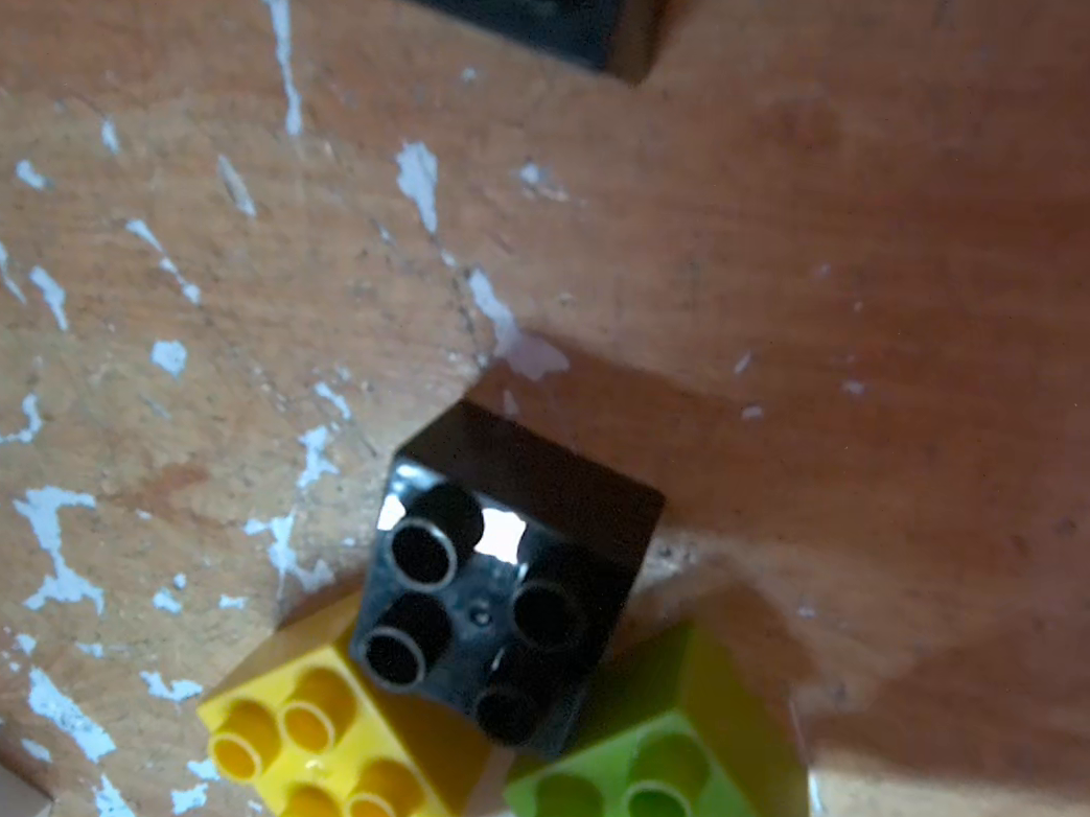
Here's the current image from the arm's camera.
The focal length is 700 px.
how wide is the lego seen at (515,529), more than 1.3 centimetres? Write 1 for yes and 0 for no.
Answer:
1
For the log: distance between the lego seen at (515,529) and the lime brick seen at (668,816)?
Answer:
4 centimetres
